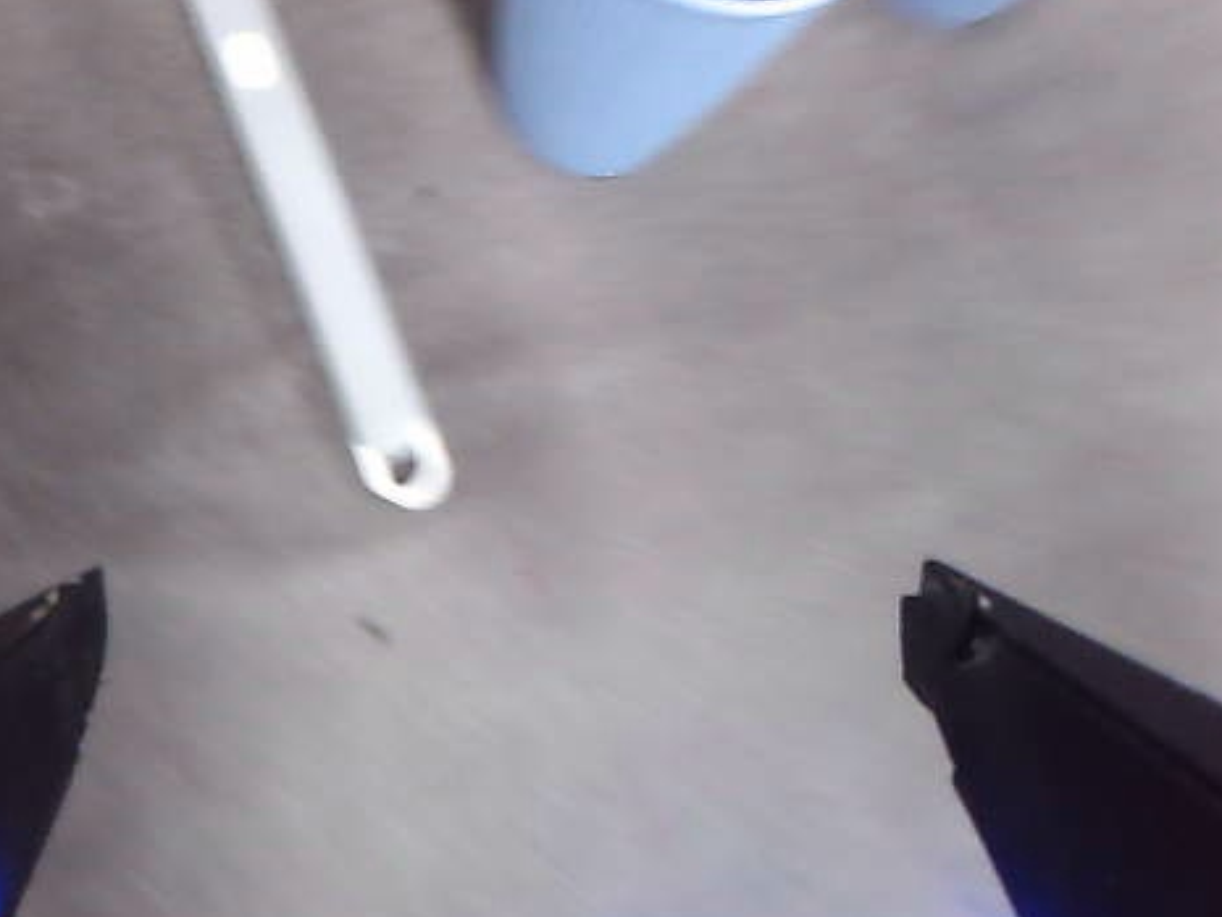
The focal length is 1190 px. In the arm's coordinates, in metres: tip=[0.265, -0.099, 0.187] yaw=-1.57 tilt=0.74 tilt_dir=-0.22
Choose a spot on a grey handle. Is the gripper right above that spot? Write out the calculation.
Grey handle: at (400, 455)
Where the gripper would land: (374, 724)
Gap right in the picture ≈ 0.004 m
Gap up in the picture ≈ 0.067 m
Picture right, in the arm's axes = (cos(yaw), sin(yaw)) = (cos(-1.57), sin(-1.57)) = (0.001, -1.000)
Picture up, in the arm's axes = (-sin(yaw), cos(yaw)) = (1.000, 0.001)
Move = gap right * picture right + gap up * picture up = 0.004 * (0.001, -1.000) + 0.067 * (1.000, 0.001) = (0.067, -0.004) m
New position = tip + move = (0.265, -0.099) + (0.067, -0.004) = (0.332, -0.103) m
Length of the move = sqrt(0.067^2 + (-0.004)^2) = 0.067 m
Lined up (within 0.02 m)? 0.067 >= 0.02, so no
